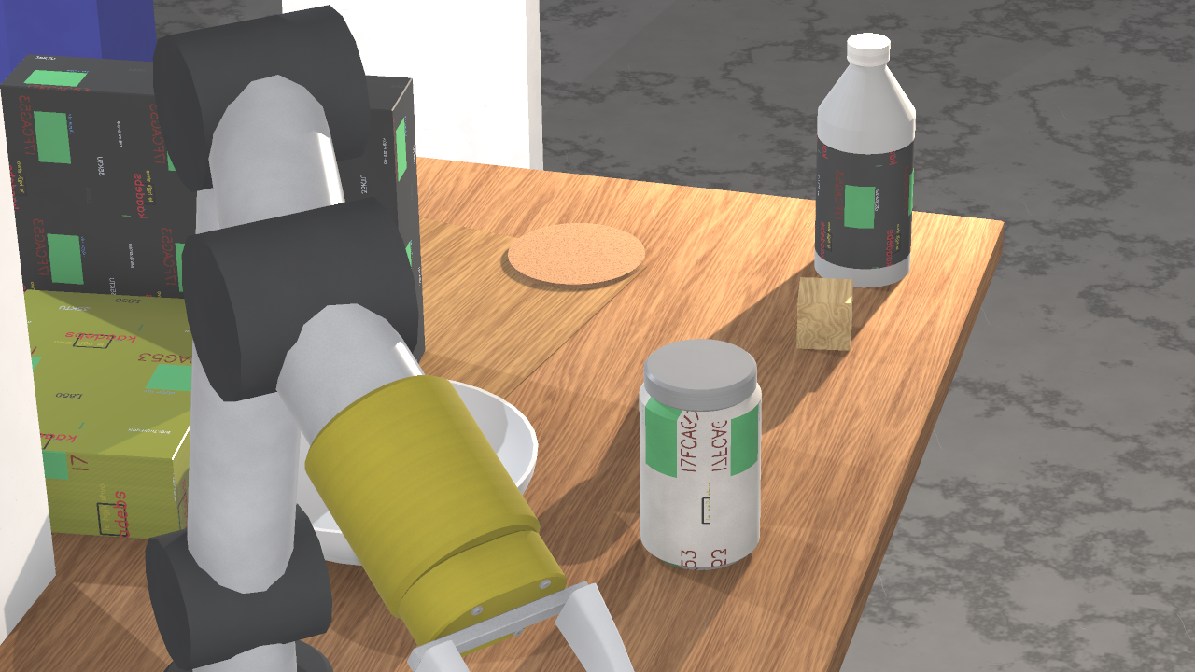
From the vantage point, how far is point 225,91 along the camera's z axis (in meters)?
1.412

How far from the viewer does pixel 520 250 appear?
225.5 cm

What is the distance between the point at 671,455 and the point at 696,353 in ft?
0.217

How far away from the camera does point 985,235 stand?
2.278 m

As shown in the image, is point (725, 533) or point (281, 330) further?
point (725, 533)

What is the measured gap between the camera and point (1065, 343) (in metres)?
3.742

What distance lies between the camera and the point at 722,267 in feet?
7.341

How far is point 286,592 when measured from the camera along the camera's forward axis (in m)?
1.662

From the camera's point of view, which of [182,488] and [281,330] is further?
[182,488]

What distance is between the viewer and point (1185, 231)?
13.158 feet

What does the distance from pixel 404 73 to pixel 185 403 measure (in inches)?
66.67

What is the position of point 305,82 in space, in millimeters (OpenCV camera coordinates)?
(-136, -118, 1426)

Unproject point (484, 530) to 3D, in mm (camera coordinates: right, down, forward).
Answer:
(-47, 80, 1257)

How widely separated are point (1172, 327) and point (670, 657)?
210.2 centimetres

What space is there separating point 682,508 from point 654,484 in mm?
22

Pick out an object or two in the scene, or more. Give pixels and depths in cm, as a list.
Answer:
- coaster [576,256]: 224.6 cm
- bottle [864,171]: 216.2 cm

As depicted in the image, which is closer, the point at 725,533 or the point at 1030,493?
the point at 725,533

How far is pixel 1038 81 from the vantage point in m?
4.452
